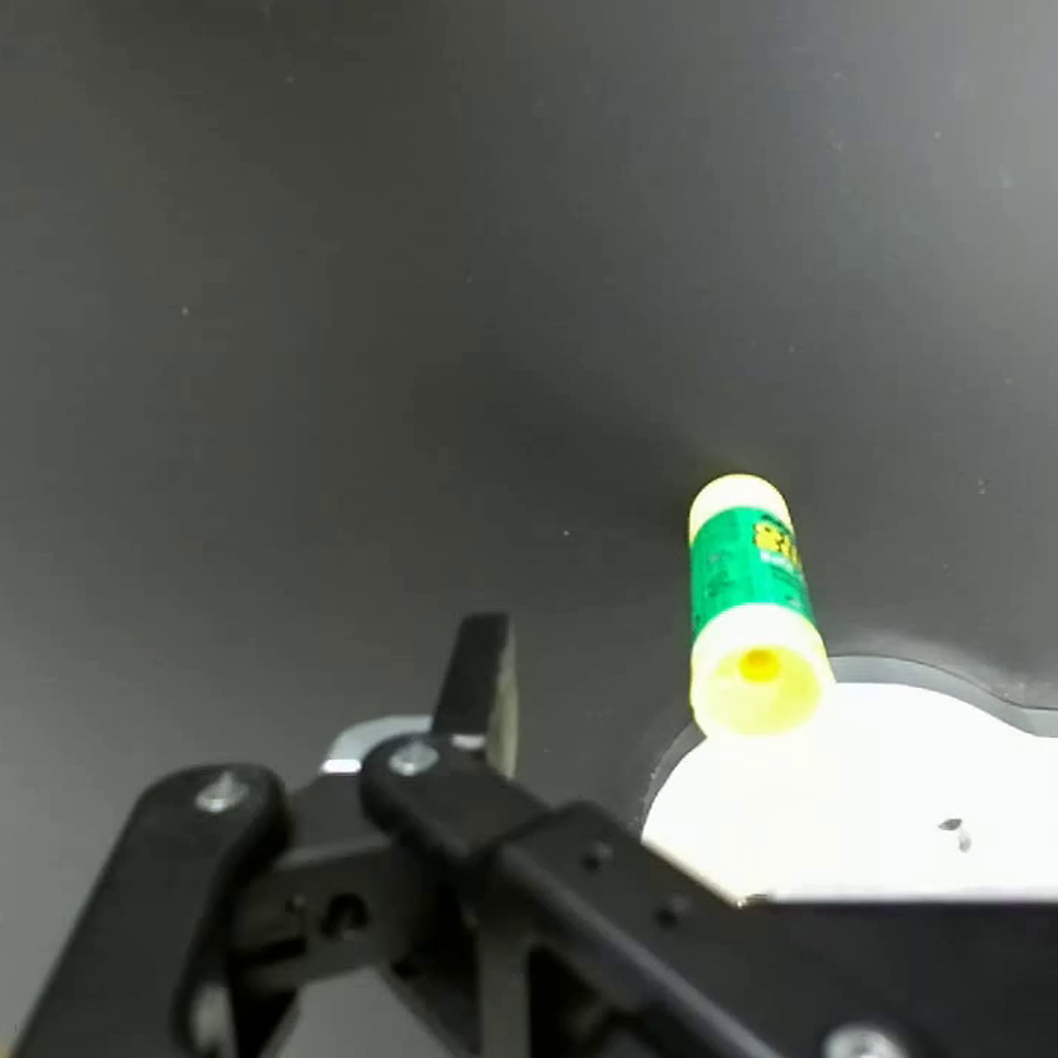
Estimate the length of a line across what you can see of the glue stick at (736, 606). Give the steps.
Physical size ~ 2.8 cm
Edges: (692, 606), (810, 606)
Apparent size = 810 - 692 = 118 px
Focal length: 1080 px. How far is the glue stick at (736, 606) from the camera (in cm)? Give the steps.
Depth = focal length * physical size / apparent size = 1080 * 2.8 / 118 = 25.6 cm
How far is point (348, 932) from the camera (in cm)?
11.5
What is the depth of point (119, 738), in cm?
38.4
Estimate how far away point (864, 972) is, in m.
0.09
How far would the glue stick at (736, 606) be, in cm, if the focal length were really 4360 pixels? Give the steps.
Depth = focal length * physical size / apparent size = 4360 * 2.8 / 118 = 103.5 cm
